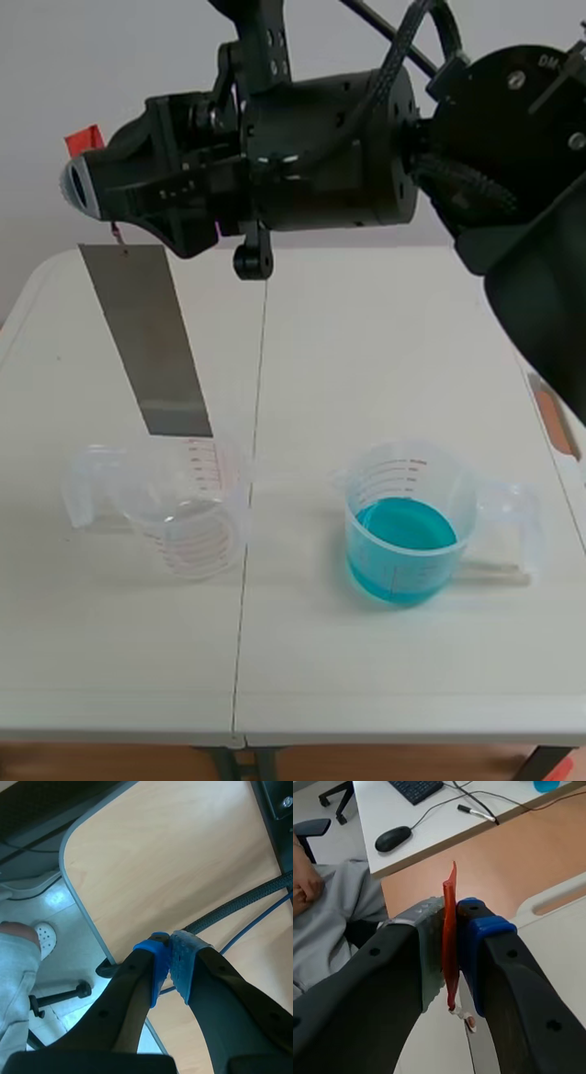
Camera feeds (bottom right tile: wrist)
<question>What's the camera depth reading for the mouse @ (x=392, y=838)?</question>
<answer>0.974 m</answer>
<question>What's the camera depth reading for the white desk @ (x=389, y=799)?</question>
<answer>1.147 m</answer>
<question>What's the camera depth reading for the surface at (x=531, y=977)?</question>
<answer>0.079 m</answer>
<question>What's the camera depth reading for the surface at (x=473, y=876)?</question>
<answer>0.826 m</answer>
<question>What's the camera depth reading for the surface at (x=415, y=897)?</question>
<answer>0.853 m</answer>
